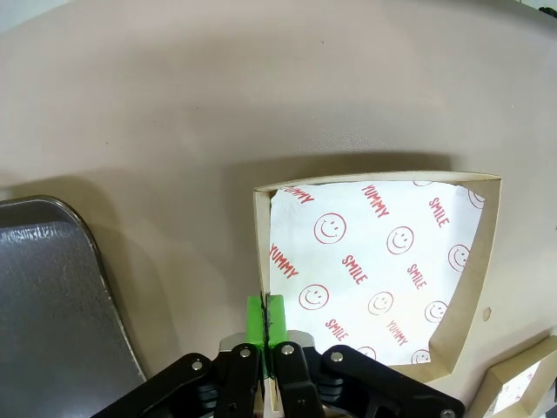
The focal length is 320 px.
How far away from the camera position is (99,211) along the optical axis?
156 mm

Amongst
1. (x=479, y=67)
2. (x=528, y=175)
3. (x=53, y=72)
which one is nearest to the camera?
(x=53, y=72)

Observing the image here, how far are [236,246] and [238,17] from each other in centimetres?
12.0

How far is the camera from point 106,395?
193 millimetres

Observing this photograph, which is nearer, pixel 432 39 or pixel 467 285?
pixel 432 39

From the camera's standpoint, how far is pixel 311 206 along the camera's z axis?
16.0 centimetres

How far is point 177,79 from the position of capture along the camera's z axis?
0.463 ft

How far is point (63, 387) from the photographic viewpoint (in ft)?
0.620

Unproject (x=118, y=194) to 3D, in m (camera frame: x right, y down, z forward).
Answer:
(-0.083, -0.011, 0.155)

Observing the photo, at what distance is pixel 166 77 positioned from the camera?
0.460ft

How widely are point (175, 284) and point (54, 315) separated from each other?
3.76 inches

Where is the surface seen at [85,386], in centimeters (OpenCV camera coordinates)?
(-14.6, 13.3, 18.9)

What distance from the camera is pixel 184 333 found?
184mm

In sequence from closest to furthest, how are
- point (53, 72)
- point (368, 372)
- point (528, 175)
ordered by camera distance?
point (368, 372) < point (53, 72) < point (528, 175)

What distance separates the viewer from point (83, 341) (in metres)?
0.176

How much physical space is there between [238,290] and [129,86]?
0.415 feet

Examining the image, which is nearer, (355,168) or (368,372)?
(368,372)

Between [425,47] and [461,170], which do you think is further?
[461,170]

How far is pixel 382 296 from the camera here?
18.3cm

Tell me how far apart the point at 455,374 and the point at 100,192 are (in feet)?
1.036

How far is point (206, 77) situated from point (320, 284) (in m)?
0.127

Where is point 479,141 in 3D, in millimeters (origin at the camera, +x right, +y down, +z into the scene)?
(131, -46, 166)
